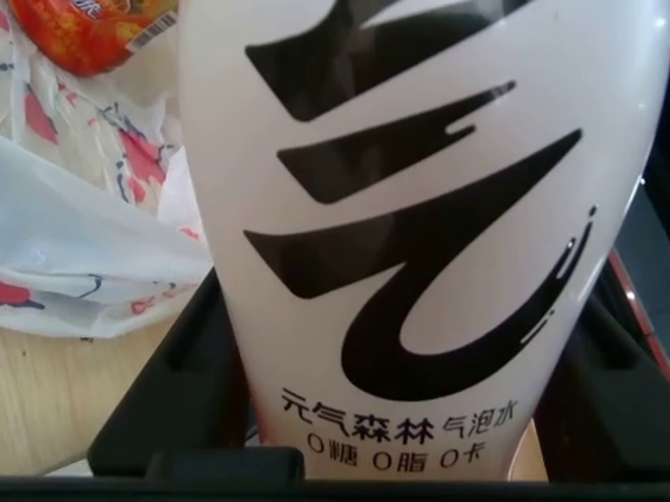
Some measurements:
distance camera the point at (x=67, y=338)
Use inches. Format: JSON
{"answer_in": 7.1}
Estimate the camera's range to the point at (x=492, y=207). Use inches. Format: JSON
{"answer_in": 2.1}
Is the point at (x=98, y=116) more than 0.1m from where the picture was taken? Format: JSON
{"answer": true}
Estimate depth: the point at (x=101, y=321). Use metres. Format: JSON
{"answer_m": 0.175}
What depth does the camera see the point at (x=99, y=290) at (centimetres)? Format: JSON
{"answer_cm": 17.3}
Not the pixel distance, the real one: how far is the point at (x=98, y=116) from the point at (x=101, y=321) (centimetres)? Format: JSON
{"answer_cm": 14.7}
